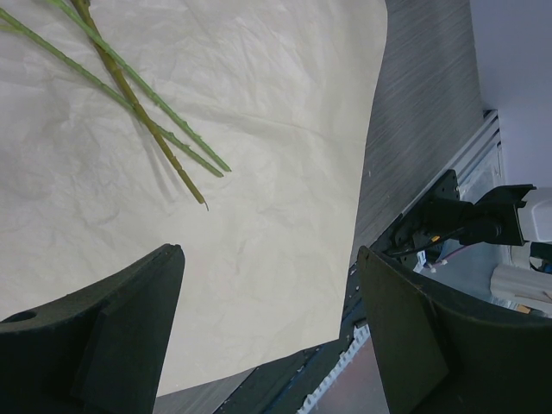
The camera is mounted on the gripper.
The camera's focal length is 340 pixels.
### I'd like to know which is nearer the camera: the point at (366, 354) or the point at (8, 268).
The point at (8, 268).

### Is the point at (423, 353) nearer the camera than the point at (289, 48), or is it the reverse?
The point at (423, 353).

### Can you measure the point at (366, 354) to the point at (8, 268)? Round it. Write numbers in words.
Forty-seven centimetres.

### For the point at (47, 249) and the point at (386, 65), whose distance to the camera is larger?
The point at (386, 65).

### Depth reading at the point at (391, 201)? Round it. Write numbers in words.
Fifty centimetres.

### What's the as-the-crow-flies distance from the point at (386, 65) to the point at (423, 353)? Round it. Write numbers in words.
Forty-five centimetres.

